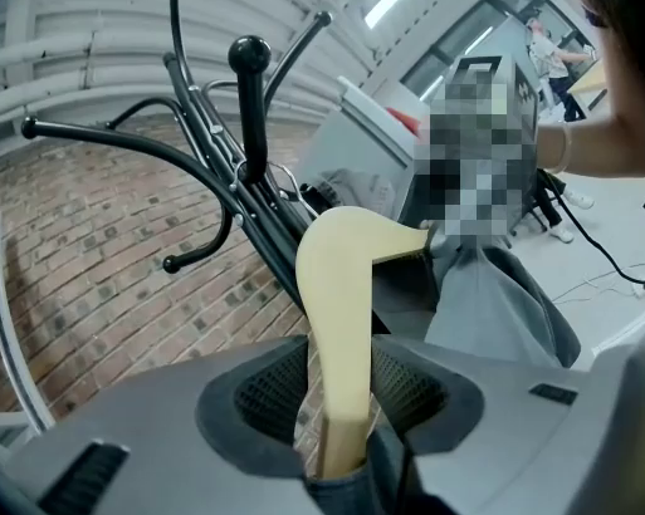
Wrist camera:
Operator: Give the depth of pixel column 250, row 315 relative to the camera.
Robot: Close to 59.9 cm.
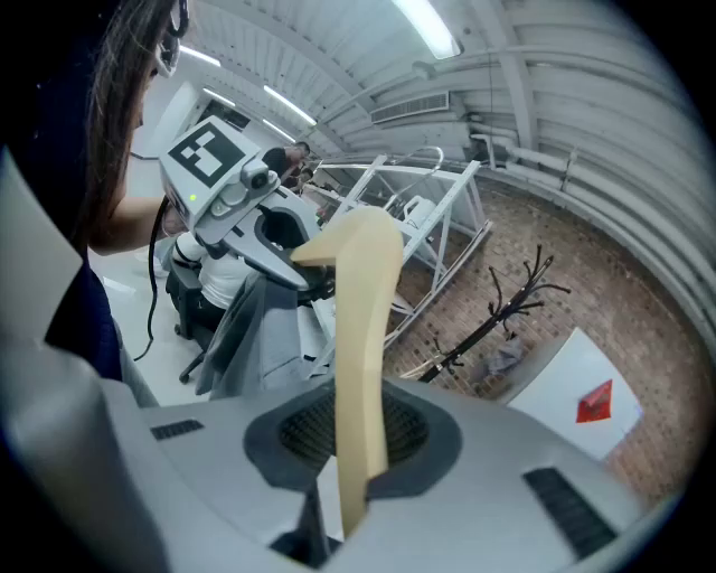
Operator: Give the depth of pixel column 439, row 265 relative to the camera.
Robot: Close to 111.4 cm.
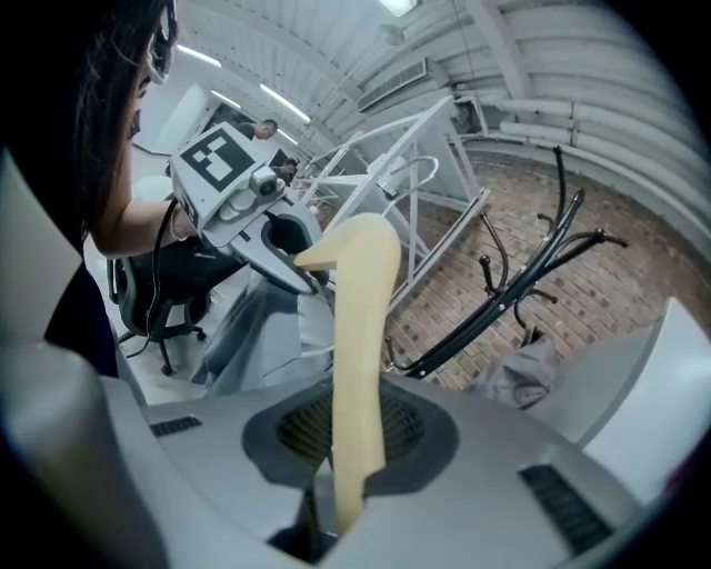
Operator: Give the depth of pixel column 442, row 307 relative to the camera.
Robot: Close to 87.7 cm.
